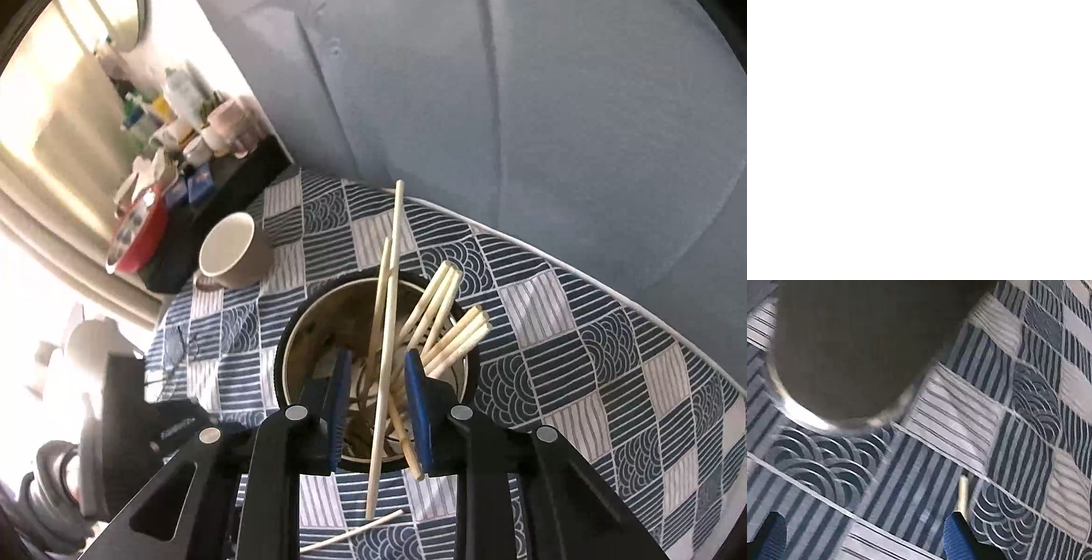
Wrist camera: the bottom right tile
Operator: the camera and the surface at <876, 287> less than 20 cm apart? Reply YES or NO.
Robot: YES
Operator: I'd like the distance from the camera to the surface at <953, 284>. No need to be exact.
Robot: approximately 10 cm
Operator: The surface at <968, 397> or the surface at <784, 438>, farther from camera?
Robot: the surface at <968, 397>
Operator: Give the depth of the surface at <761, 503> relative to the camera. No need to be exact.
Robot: approximately 16 cm
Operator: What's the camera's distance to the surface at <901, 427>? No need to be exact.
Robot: approximately 23 cm
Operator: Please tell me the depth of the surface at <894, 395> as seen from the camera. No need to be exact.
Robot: approximately 19 cm
